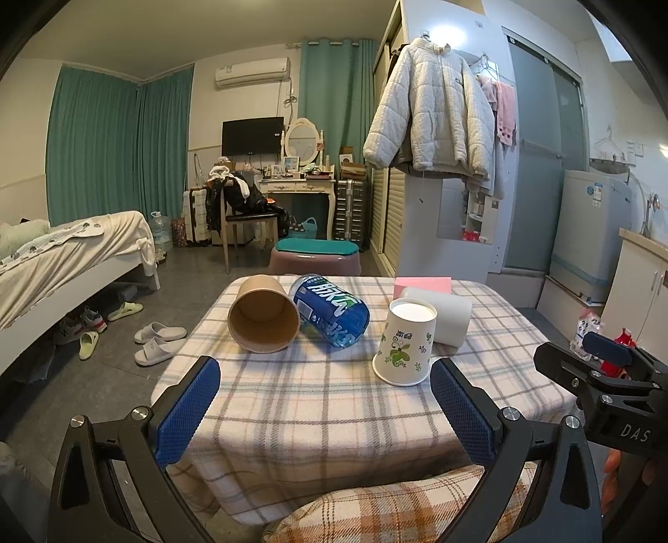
In this image, which is closer: the spot at (225, 460) or the spot at (178, 111)?
The spot at (225, 460)
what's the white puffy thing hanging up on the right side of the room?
a padded jacket
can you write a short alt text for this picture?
a gripper faces a cloth-covered table with cups and a bottle in a lived-in room.
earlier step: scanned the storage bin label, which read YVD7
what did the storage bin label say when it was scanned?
YVD7
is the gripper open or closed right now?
it's open
